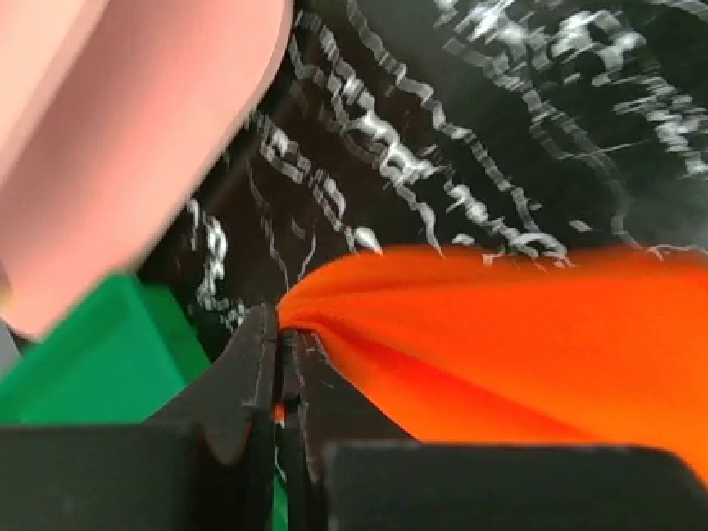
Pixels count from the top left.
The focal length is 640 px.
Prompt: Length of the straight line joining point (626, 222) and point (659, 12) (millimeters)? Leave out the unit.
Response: 119

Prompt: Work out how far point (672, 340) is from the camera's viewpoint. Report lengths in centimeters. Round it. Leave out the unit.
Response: 35

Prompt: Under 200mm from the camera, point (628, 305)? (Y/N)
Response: N

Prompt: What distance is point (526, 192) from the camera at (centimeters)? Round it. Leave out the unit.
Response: 40

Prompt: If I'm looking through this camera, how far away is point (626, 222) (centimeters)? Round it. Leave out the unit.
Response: 38

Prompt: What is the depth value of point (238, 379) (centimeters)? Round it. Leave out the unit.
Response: 10

